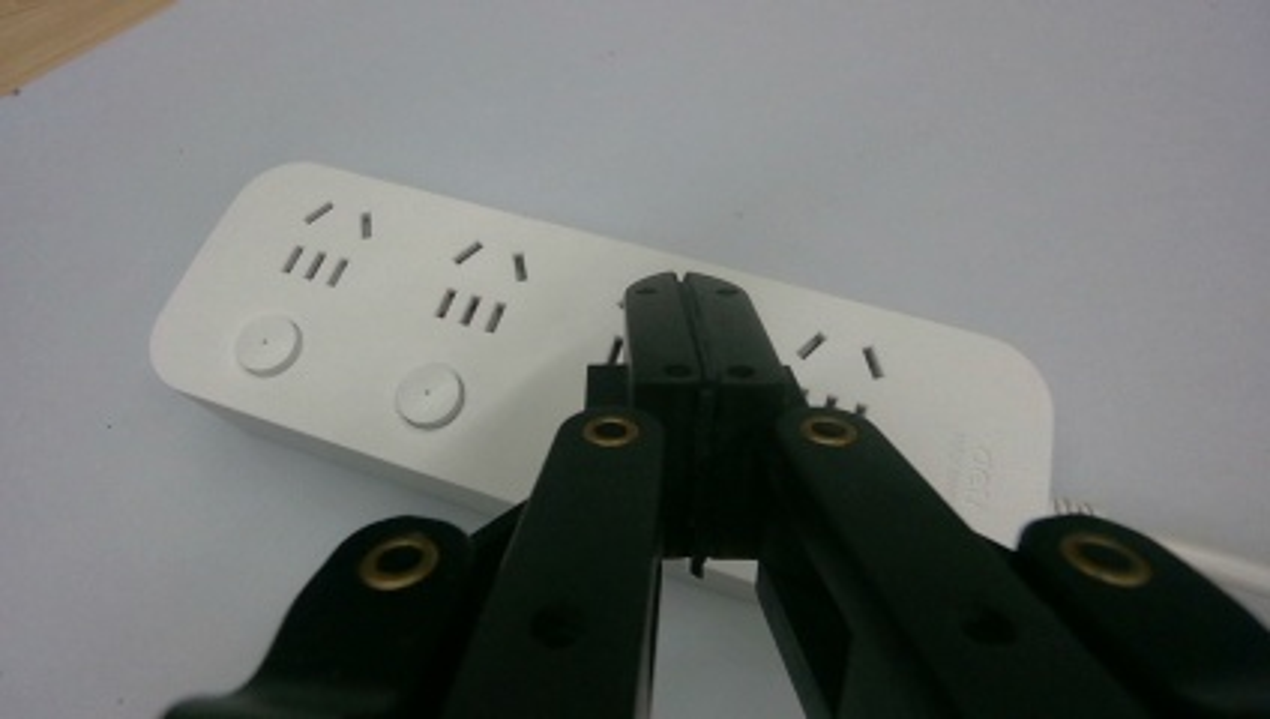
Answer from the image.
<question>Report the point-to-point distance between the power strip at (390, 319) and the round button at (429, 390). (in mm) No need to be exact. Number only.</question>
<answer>22</answer>
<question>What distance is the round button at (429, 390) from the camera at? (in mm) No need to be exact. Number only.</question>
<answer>143</answer>
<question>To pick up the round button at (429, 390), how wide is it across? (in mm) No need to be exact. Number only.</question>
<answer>15</answer>
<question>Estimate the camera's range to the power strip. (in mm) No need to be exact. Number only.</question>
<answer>153</answer>
